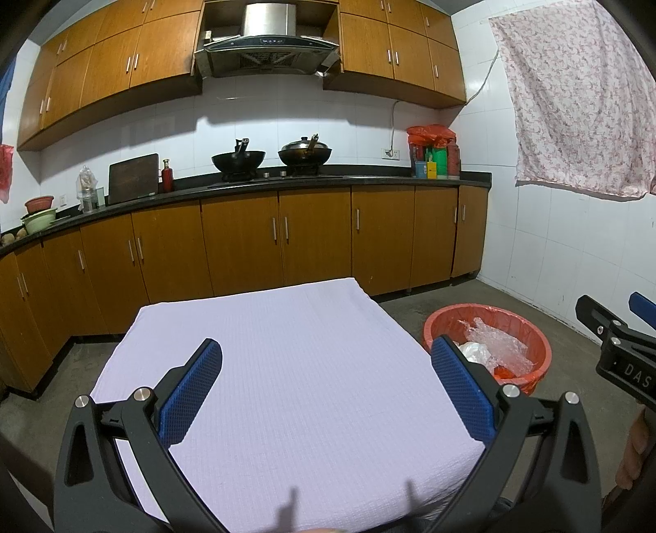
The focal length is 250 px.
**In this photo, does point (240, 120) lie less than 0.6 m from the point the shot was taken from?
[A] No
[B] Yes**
[A] No

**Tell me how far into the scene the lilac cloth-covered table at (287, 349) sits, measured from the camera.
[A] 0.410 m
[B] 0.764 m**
[A] 0.410 m

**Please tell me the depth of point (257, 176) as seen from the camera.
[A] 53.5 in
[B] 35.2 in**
[A] 53.5 in

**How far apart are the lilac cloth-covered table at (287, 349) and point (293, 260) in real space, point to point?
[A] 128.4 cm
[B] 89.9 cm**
[B] 89.9 cm

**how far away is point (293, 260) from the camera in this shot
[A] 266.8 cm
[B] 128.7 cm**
[B] 128.7 cm

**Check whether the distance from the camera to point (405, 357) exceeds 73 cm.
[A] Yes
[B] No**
[B] No

